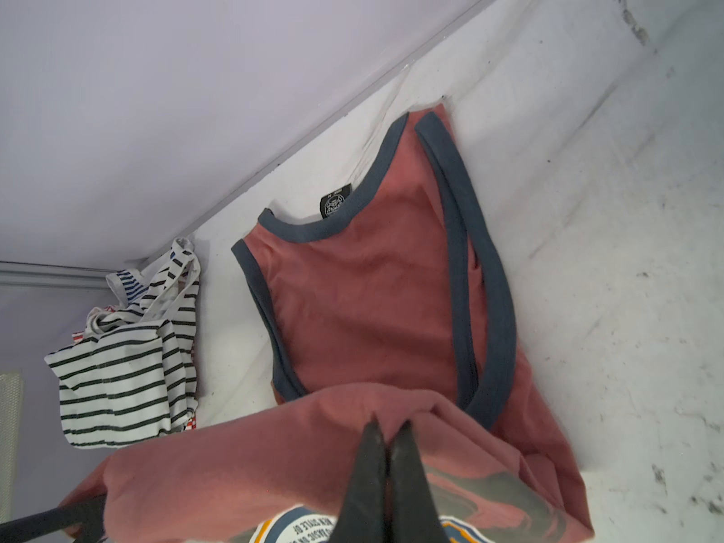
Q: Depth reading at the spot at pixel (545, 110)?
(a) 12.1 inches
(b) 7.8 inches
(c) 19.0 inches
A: (b)
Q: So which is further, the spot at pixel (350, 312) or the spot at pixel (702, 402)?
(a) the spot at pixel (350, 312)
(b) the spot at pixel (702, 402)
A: (a)
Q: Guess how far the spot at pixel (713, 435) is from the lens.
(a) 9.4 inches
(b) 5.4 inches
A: (b)
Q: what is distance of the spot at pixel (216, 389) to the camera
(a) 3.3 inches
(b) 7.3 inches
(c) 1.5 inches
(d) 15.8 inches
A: (d)
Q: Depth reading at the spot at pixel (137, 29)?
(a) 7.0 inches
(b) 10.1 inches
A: (b)
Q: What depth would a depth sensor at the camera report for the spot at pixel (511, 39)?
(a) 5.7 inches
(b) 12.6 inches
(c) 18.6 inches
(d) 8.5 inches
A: (d)
